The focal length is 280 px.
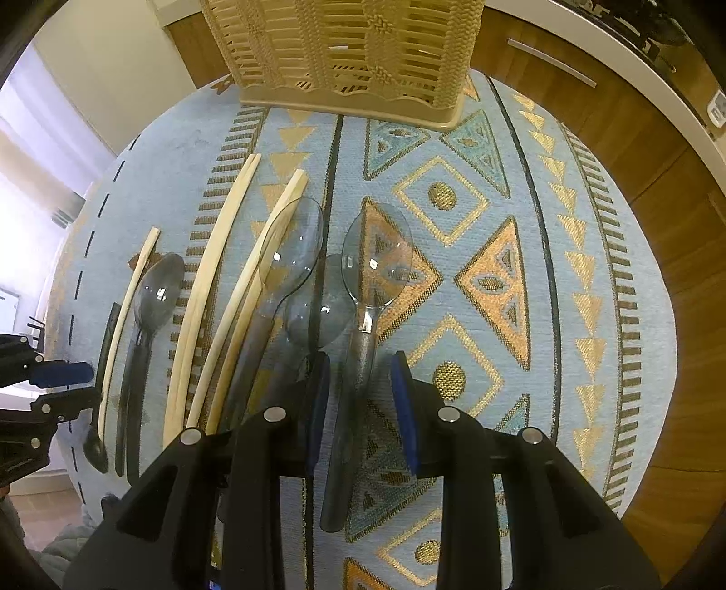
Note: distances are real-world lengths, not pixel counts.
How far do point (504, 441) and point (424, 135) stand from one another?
18.4 cm

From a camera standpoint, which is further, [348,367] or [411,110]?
[411,110]

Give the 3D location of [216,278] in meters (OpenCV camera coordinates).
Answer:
(-0.085, -0.010, 0.147)

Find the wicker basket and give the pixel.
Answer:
[345, 49]

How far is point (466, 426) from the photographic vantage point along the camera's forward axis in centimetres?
7.3

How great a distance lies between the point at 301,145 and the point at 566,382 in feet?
0.740

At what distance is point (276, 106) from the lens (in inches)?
7.15

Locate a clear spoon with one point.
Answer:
(370, 291)

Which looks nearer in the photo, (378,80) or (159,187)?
(378,80)

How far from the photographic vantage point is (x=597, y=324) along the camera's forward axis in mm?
130

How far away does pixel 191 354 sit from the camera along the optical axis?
0.134m

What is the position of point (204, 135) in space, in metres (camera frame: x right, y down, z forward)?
(-0.136, -0.138, 0.182)

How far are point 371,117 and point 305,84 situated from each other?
5.6 cm

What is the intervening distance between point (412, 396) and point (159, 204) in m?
0.216

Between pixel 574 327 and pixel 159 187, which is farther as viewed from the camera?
pixel 159 187

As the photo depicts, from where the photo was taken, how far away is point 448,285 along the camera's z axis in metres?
0.140

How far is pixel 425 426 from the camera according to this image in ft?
0.250

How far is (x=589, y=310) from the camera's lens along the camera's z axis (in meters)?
0.132

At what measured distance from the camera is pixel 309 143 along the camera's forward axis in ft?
0.555
